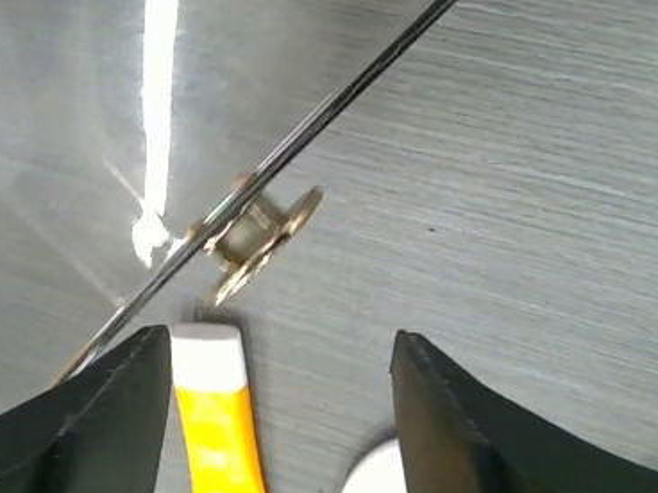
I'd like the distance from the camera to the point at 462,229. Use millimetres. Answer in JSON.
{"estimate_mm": 274}
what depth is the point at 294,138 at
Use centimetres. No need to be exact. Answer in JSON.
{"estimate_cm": 27}
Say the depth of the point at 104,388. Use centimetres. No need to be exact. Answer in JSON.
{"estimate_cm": 10}
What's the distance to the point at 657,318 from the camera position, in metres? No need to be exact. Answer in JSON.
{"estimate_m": 0.27}
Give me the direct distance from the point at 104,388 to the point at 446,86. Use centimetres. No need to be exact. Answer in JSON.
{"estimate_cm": 19}
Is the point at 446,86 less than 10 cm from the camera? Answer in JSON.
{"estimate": false}
